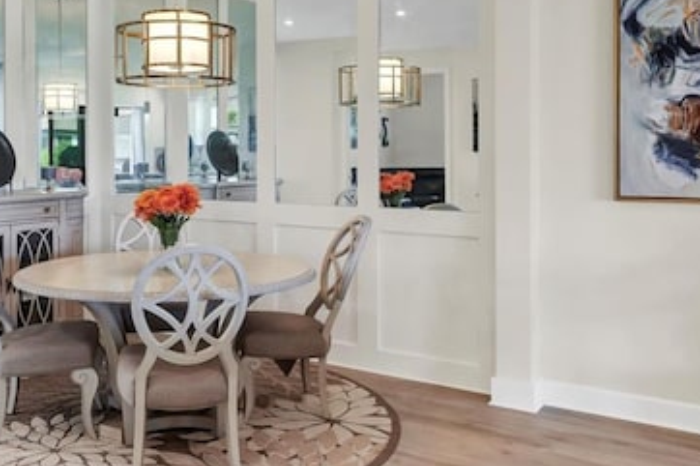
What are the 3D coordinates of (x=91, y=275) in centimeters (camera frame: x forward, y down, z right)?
(330, 19, -112)

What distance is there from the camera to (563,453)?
341cm

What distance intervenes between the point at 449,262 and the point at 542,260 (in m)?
0.48

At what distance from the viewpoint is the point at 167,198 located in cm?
332

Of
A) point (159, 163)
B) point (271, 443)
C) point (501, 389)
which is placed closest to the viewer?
point (271, 443)

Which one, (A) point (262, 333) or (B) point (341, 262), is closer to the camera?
(A) point (262, 333)

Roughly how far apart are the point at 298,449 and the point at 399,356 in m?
1.27

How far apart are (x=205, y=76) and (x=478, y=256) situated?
1.68 meters

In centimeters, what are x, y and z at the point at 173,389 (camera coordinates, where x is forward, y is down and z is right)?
(284, 57, -65)

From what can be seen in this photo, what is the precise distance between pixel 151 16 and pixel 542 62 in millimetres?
1910

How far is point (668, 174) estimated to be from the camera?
3.69 m

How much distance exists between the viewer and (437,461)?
3.26 m

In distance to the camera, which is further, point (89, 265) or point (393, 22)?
point (393, 22)

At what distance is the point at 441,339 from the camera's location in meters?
4.31

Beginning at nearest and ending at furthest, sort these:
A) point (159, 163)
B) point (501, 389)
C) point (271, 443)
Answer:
1. point (271, 443)
2. point (501, 389)
3. point (159, 163)

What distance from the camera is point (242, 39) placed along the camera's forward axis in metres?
4.73

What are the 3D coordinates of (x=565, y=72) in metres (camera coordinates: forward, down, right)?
(3.87, -0.78, 1.03)

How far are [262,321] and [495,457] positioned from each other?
1148 millimetres

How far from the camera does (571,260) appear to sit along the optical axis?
13.0 ft

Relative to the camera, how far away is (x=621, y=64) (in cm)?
373

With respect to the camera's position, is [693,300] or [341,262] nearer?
[693,300]

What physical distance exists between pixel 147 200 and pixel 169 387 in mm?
882

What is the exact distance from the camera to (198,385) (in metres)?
2.87
